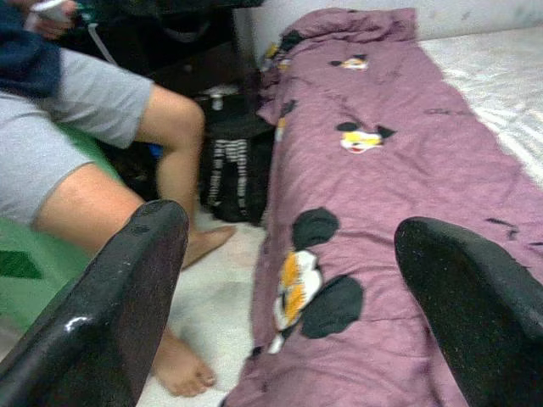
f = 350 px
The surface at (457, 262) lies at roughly 0.073m from the camera.
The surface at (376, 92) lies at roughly 0.925m from the camera.
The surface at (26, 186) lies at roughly 0.507m from the camera.
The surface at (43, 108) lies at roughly 0.672m from the camera.
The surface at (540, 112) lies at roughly 0.796m from the camera.
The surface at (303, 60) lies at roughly 1.188m from the camera.
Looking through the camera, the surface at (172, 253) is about 0.090m away.
